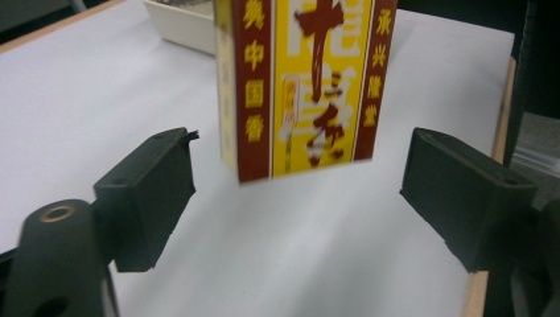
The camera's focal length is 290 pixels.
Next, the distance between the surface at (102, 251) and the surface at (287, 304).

Approximately 11.7 cm.

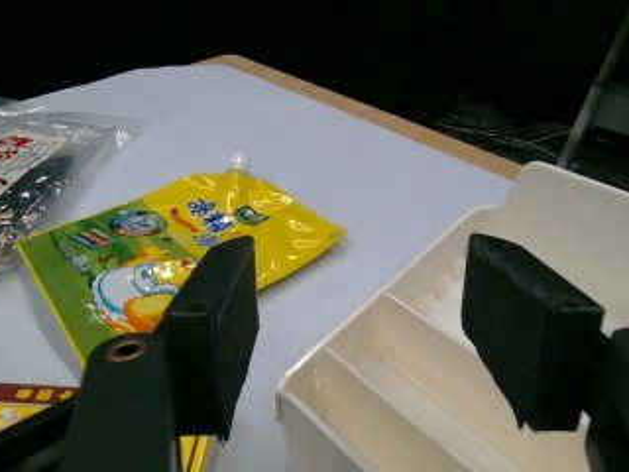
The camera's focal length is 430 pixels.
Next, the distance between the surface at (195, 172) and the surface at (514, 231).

Approximately 29.2 cm.

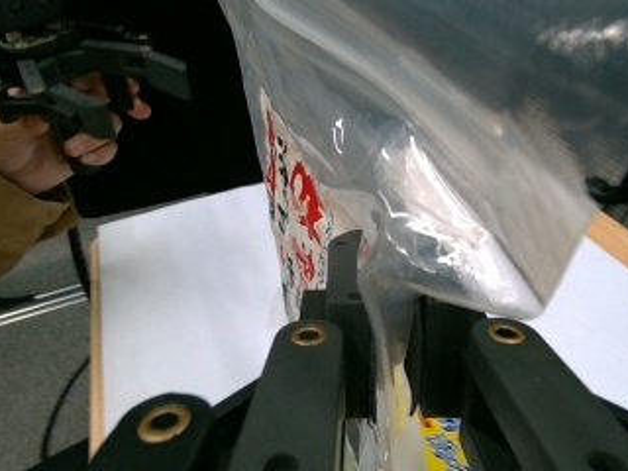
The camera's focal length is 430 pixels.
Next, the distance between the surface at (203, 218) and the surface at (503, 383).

Approximately 49.8 cm.

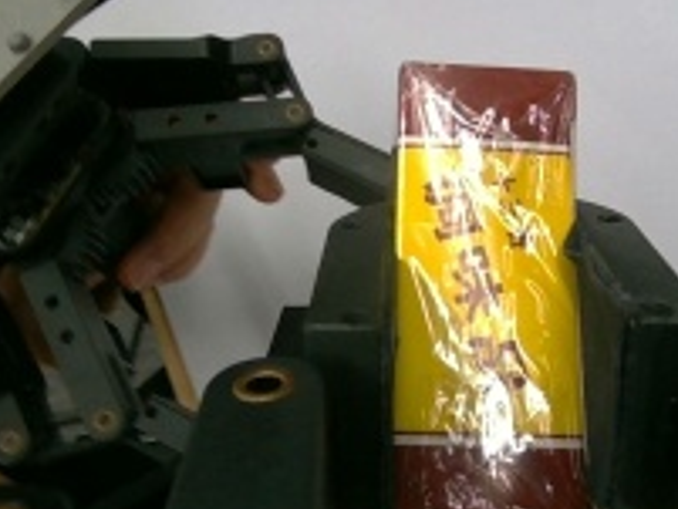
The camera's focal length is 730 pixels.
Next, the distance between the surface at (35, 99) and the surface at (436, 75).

Approximately 12.5 cm.

